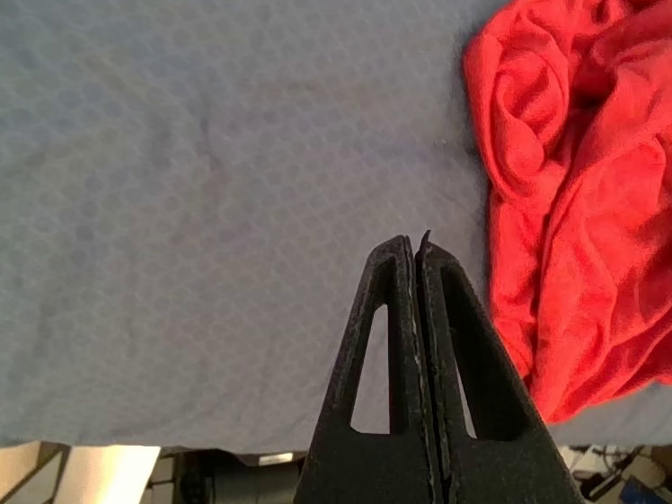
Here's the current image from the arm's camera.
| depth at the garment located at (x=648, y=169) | 29cm. |
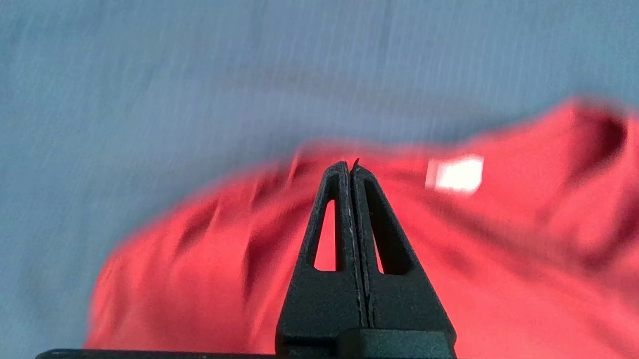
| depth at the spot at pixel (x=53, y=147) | 17cm. |
